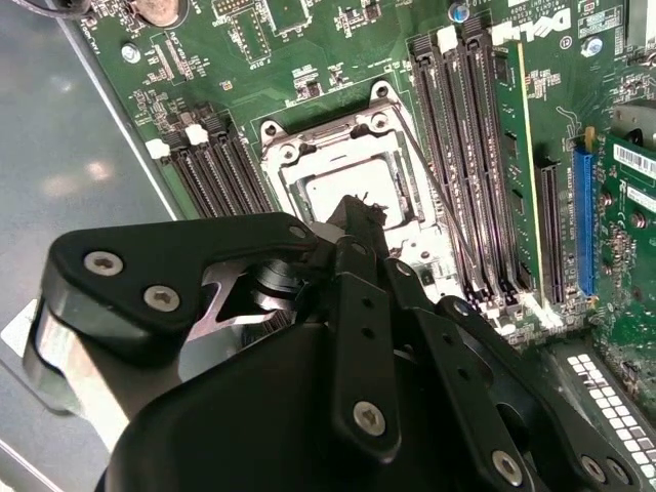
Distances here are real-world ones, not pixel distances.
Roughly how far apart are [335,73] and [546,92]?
99mm

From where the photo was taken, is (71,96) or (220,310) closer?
(220,310)

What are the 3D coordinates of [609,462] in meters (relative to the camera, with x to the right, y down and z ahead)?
(0.057, 0.044, 0.081)

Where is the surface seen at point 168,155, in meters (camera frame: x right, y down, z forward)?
(-0.074, -0.042, 0.190)

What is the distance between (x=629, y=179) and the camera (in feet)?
0.55

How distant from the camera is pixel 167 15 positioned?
168 millimetres

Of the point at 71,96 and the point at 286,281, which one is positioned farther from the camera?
the point at 71,96

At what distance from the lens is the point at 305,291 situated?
0.379 ft

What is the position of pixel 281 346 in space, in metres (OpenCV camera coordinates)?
(-0.009, 0.021, 0.081)

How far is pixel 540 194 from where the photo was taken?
0.669 feet

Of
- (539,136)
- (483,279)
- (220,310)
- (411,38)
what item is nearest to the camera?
(220,310)

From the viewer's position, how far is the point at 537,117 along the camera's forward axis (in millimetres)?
193

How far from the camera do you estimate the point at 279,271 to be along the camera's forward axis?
0.11 meters

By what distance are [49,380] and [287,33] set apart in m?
0.16

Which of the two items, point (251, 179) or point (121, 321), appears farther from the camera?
point (251, 179)

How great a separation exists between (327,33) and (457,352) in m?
0.15

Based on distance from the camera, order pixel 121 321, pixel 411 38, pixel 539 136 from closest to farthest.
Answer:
pixel 121 321
pixel 411 38
pixel 539 136

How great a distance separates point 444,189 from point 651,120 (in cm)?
8.6

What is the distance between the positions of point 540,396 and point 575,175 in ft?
0.51

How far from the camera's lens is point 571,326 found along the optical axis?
25.8 cm

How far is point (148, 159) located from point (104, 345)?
0.15m

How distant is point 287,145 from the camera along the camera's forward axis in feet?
0.64

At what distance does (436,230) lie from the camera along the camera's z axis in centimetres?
21.9
